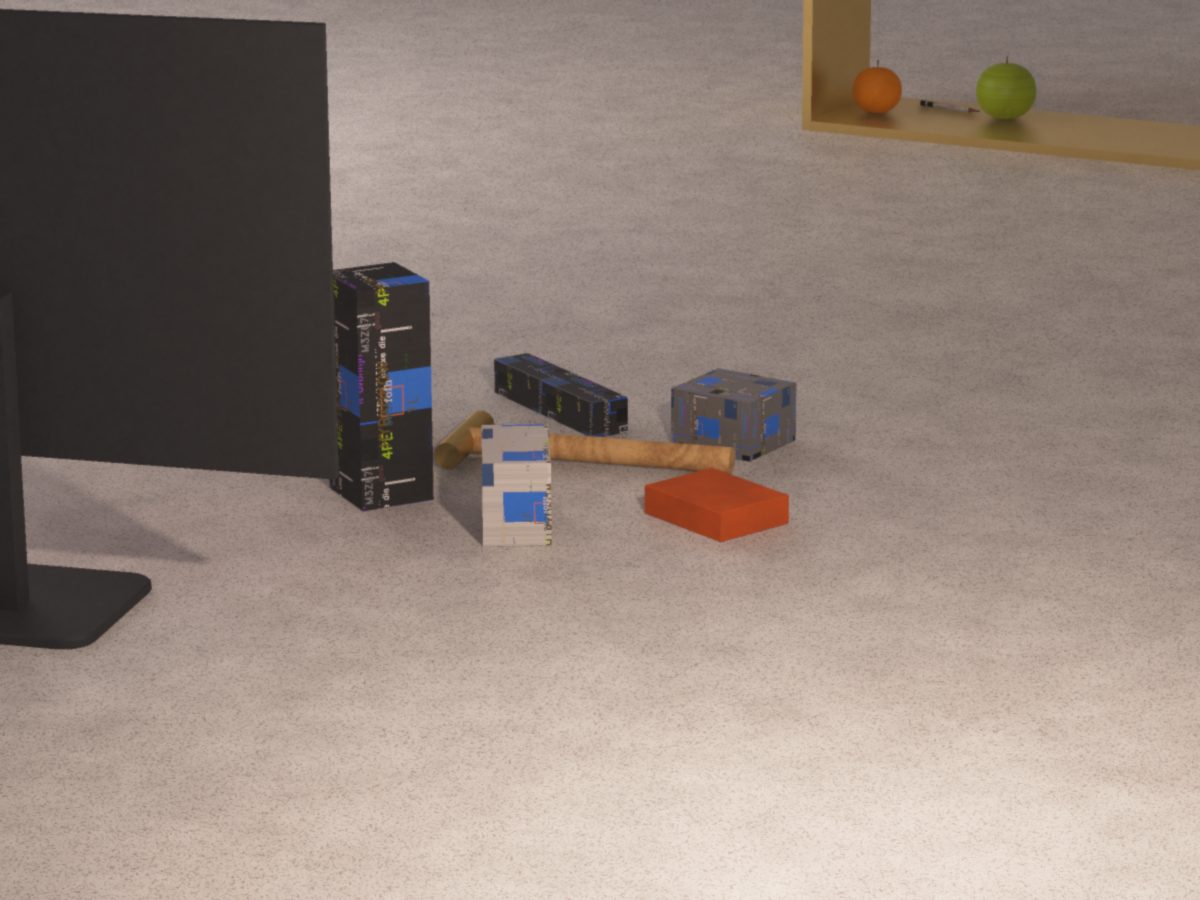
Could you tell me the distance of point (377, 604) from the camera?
9.641ft

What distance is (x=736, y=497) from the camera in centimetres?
312.1

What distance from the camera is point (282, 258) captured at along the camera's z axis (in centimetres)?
277.4

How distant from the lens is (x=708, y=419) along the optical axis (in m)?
3.33

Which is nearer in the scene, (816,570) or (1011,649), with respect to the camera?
(1011,649)

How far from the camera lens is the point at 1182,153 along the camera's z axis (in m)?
4.53

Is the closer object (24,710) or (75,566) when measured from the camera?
(24,710)

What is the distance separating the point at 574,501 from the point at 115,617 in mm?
500

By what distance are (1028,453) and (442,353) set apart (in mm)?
683

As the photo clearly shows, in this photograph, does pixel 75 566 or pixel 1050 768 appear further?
pixel 75 566

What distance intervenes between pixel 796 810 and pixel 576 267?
1589 millimetres

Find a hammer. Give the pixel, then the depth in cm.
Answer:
[592,449], 329.6 cm

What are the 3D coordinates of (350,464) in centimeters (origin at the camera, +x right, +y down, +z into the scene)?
(-23.0, 1.3, 318.5)

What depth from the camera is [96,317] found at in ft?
9.28

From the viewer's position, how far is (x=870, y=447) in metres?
3.36

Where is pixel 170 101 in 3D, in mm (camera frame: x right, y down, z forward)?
(-342, -278, 2758)

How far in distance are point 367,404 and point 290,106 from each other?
0.47 m

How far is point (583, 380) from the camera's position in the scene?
135.79 inches
